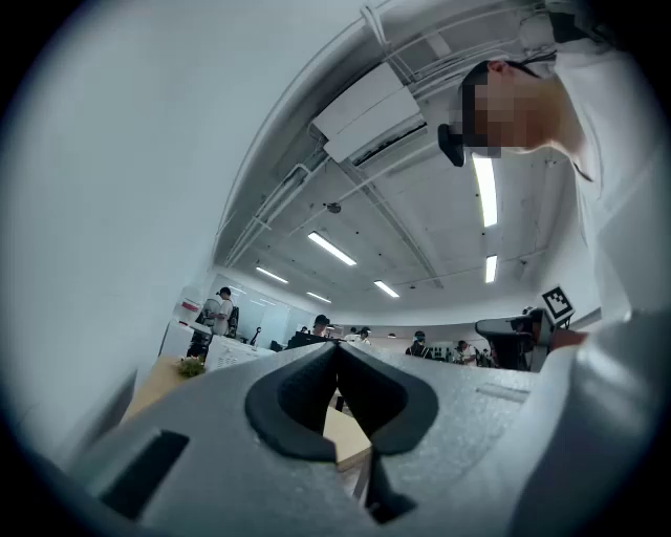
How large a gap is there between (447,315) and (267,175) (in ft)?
20.356

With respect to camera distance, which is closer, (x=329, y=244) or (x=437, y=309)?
(x=329, y=244)

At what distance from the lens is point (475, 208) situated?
2.190m

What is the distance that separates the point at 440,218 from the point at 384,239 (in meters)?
1.386

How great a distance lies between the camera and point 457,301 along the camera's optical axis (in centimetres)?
443.4

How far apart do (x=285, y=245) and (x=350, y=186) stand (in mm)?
3153

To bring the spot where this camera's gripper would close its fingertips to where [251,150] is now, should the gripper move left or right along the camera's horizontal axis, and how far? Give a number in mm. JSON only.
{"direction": "left", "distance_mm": 596}

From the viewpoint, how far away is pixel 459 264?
3683mm

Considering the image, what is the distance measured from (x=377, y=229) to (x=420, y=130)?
2.380 m

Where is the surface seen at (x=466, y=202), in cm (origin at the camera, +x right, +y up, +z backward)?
(226.1, 108.6, -218.4)

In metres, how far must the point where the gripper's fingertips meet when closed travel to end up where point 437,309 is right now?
5.918

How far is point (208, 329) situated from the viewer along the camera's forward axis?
2.547 m

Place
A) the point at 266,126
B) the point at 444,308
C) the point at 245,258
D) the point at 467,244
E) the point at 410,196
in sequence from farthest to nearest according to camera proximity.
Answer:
the point at 245,258
the point at 444,308
the point at 467,244
the point at 410,196
the point at 266,126

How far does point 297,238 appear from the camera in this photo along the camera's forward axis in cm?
450.8

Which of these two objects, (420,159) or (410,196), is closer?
(420,159)

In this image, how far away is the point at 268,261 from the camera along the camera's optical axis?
19.588ft

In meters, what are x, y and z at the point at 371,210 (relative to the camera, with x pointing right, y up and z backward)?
(0.716, 1.101, -3.016)

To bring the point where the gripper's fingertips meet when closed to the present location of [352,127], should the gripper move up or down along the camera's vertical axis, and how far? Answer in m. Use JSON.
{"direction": "up", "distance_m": 1.344}

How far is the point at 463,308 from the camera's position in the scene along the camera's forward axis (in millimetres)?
4201

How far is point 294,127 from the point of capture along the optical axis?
4.986 ft

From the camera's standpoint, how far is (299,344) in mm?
1874

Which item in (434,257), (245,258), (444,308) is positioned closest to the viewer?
(434,257)

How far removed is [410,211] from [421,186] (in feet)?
1.836

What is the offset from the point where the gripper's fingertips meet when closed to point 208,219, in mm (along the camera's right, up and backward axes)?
(-1105, 447, -1007)

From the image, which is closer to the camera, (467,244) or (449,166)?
(449,166)

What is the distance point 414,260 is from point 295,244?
3578 mm

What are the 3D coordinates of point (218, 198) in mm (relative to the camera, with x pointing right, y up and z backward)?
(-930, 530, -1034)
